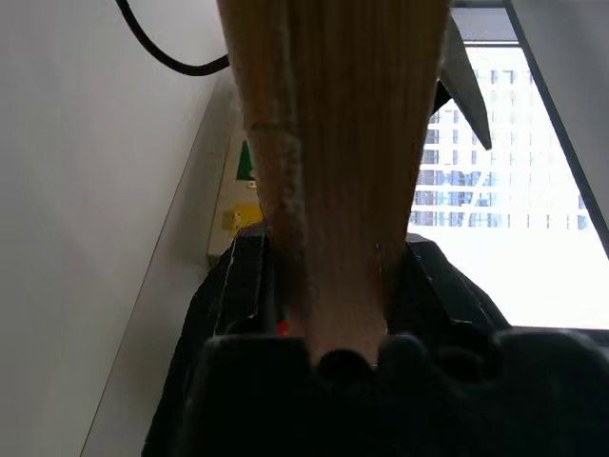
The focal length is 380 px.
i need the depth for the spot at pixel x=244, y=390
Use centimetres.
~5.5 cm.
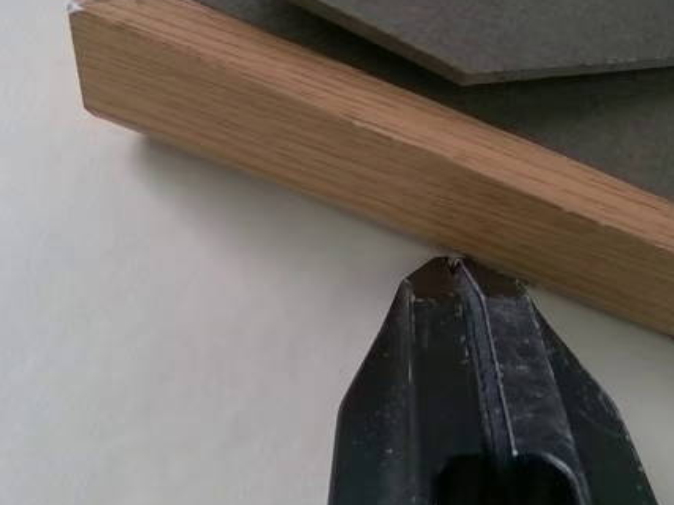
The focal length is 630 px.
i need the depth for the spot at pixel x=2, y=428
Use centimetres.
~8.4 cm.
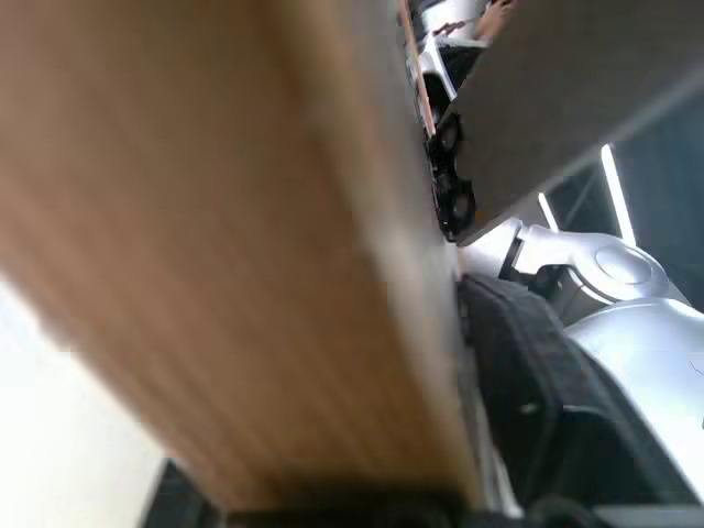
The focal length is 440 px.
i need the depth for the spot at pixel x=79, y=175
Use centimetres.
~4.5 cm.
